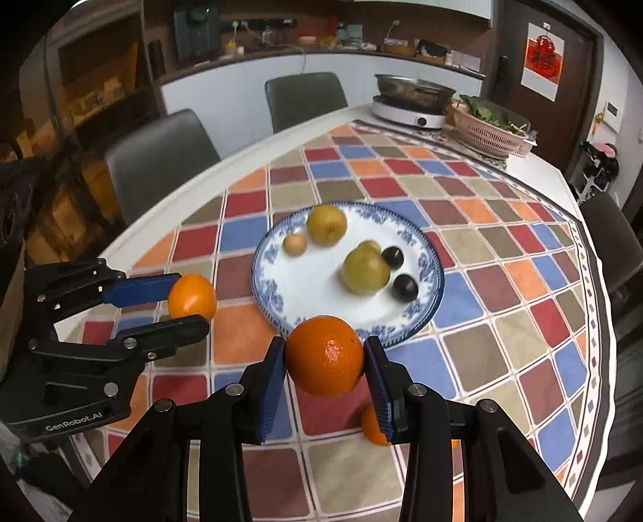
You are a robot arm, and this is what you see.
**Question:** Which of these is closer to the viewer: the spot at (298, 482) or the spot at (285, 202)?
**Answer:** spot at (298, 482)

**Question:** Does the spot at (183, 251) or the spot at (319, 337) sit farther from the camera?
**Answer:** spot at (183, 251)

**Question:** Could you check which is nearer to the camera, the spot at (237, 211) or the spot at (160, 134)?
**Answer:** spot at (237, 211)

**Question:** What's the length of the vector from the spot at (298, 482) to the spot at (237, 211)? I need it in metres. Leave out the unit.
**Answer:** 0.359

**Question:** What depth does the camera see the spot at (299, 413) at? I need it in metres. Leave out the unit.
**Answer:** 0.188

